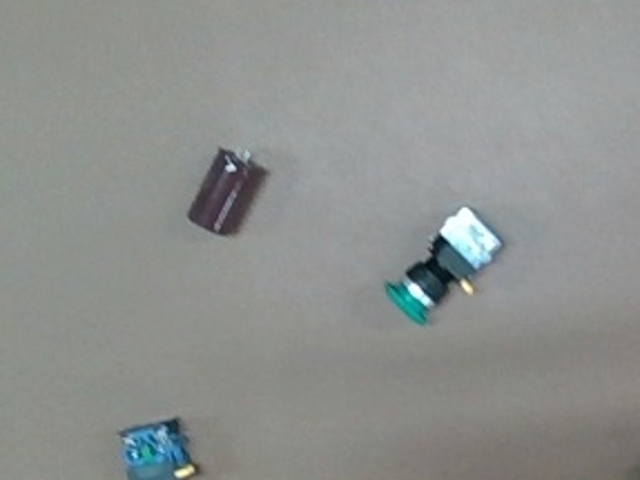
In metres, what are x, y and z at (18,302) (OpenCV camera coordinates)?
(-0.205, 0.045, 0.639)

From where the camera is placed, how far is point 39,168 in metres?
0.632

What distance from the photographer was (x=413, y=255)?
57.9cm

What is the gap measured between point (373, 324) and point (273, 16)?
8.43 inches

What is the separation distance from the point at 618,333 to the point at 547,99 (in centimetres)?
16.2

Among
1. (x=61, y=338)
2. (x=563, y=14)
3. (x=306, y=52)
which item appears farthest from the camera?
(x=61, y=338)

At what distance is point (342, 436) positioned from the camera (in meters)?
0.594

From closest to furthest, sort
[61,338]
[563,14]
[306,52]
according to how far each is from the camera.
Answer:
[563,14]
[306,52]
[61,338]

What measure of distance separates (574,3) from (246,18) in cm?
21.6

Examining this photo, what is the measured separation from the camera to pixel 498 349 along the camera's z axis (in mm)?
569

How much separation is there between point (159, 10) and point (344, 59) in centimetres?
12.8

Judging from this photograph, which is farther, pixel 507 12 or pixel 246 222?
pixel 246 222

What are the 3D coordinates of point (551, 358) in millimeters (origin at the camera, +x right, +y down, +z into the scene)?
(155, 79, 561)

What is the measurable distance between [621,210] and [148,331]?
1.090 feet

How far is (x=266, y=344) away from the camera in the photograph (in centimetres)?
60.3

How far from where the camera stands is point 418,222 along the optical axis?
577mm

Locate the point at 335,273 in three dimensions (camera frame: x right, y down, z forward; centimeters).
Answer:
(1.2, 2.3, 59.1)

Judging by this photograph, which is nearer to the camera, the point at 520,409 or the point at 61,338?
the point at 520,409

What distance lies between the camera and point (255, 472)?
60.9 cm

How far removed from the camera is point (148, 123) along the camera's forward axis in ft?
2.015

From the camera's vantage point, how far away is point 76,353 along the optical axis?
63.2cm

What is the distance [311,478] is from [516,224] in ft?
0.741

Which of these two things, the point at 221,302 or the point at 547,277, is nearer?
the point at 547,277
